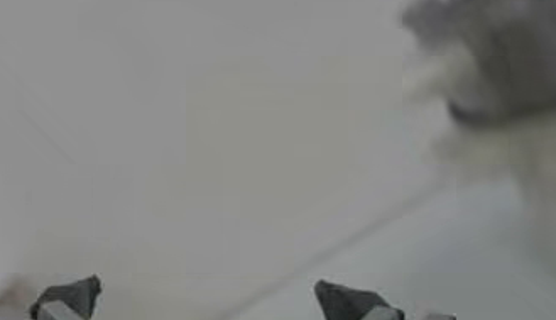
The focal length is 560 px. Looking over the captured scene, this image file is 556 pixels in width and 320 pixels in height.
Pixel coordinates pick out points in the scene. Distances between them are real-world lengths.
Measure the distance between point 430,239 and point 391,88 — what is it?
185 millimetres

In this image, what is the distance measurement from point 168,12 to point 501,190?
411 mm

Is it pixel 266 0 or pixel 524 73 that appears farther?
pixel 266 0

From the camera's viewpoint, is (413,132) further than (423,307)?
Yes

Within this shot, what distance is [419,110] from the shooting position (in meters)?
0.684

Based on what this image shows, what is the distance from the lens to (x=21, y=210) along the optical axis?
0.676m

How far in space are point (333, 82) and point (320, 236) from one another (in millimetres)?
187

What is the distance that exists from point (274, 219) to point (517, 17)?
45.1 centimetres

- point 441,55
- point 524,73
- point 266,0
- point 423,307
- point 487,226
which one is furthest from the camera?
point 266,0

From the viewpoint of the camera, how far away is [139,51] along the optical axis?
2.152ft

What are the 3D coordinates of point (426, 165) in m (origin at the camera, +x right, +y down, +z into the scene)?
(0.172, 0.006, 0.694)

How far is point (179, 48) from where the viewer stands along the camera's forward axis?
65.8 centimetres

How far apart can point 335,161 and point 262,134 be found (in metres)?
0.093

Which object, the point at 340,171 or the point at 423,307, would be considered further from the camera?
the point at 340,171

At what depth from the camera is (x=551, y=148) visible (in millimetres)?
313

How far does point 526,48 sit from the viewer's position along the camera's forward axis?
0.944 feet

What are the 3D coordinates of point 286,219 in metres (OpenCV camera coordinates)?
(0.008, 0.072, 0.695)

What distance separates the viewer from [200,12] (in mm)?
654

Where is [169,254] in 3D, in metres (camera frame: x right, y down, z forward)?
(-0.138, 0.120, 0.694)

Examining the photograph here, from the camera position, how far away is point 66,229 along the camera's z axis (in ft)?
2.239

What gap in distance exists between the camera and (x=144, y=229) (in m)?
0.687

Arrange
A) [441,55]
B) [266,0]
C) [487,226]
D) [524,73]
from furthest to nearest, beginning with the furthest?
[266,0] → [487,226] → [441,55] → [524,73]

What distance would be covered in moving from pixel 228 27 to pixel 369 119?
198 mm
